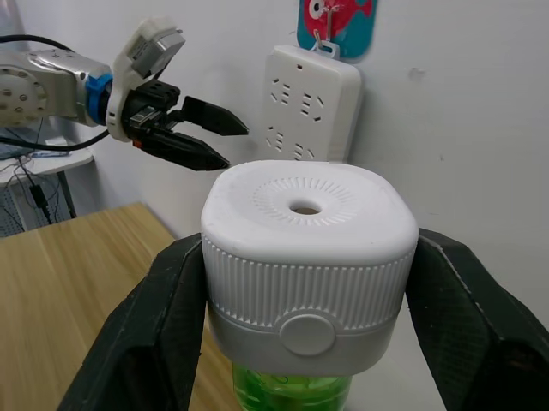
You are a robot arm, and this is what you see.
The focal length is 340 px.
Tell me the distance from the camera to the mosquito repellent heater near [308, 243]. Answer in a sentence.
The mosquito repellent heater near [308, 243] sits about 72 millimeters away.
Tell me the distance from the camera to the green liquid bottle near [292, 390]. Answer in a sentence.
The green liquid bottle near [292, 390] sits about 90 millimeters away.
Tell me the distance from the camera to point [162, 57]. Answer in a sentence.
Point [162, 57] sits about 280 millimeters away.
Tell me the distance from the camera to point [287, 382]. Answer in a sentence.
Point [287, 382] sits about 88 millimeters away.
